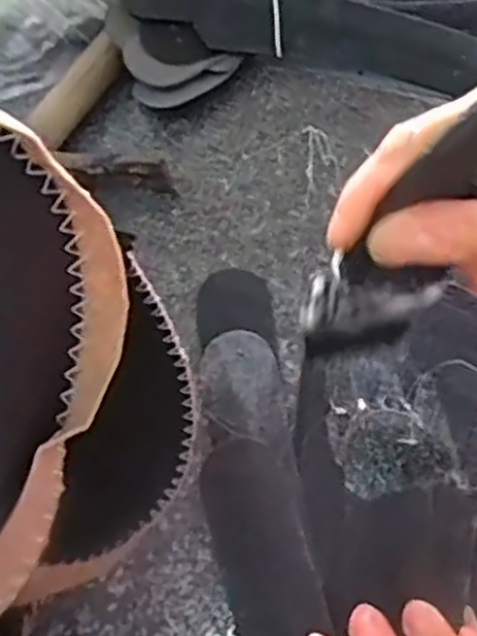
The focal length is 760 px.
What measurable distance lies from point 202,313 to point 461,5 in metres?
0.221

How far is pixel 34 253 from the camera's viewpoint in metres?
0.201

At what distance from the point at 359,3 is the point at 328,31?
2.2 cm

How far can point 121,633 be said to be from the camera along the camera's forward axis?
0.306m

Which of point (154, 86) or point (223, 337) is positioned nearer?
point (223, 337)

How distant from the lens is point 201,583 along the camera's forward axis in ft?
1.013

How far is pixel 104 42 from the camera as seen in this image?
1.335 ft

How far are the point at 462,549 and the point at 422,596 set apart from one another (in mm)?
25

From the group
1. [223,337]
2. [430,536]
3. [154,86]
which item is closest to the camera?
[430,536]

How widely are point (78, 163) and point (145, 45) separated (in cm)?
7.8

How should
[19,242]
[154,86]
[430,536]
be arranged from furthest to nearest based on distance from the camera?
[154,86], [430,536], [19,242]

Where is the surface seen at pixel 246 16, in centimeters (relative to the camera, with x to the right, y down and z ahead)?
(0.5, -16.1, 40.6)

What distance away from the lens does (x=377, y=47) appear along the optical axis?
0.402 metres

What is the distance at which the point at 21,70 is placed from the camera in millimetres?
425

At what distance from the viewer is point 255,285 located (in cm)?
36.0

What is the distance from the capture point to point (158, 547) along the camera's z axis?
31.8 cm

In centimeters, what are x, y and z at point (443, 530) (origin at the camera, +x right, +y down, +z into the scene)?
(8.2, 8.5, 29.5)

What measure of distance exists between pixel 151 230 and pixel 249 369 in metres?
0.094

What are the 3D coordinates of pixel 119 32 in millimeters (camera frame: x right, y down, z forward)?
(-60, -149, 406)

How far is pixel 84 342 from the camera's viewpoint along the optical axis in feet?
0.709

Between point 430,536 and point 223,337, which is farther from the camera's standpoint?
point 223,337

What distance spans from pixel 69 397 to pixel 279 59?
0.262m

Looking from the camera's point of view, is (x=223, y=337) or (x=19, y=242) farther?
(x=223, y=337)
